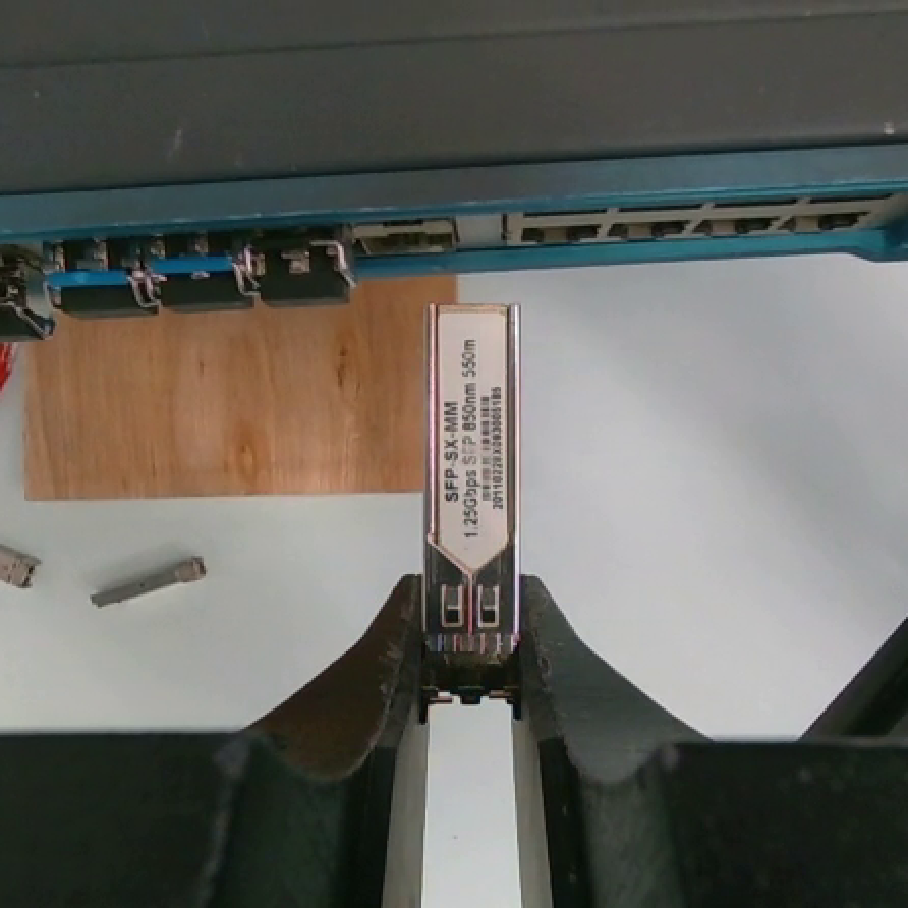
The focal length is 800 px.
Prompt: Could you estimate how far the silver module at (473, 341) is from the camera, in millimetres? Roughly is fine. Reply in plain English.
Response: 118 mm from the camera.

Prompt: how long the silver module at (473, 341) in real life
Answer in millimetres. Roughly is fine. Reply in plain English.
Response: About 52 mm, I think.

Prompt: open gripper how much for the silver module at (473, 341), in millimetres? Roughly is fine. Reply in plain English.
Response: It measures about 14 mm.

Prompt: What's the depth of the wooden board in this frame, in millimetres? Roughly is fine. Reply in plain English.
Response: About 401 mm from the camera.

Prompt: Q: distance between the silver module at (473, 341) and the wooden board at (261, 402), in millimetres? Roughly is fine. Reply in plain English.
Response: 305 mm or so.

